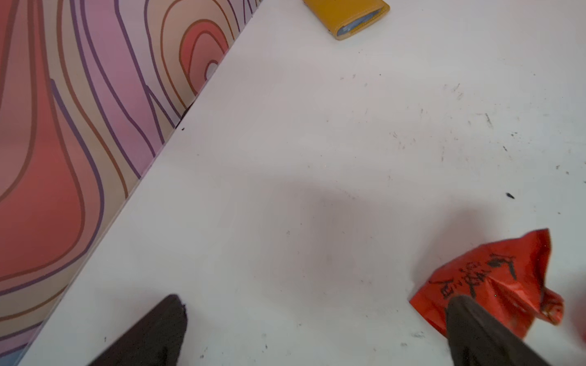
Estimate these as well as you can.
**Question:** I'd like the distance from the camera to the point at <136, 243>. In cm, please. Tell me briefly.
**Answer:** The distance from the camera to the point at <136, 243> is 26.1 cm.

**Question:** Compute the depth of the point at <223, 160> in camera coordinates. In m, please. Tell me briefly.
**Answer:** The point at <223, 160> appears at a camera distance of 0.281 m.

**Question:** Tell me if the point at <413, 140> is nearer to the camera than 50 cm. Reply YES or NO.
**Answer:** YES.

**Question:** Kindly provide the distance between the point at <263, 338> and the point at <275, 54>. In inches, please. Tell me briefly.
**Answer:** The point at <263, 338> and the point at <275, 54> sit about 11.1 in from each other.

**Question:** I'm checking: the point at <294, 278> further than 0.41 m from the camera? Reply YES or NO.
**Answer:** NO.

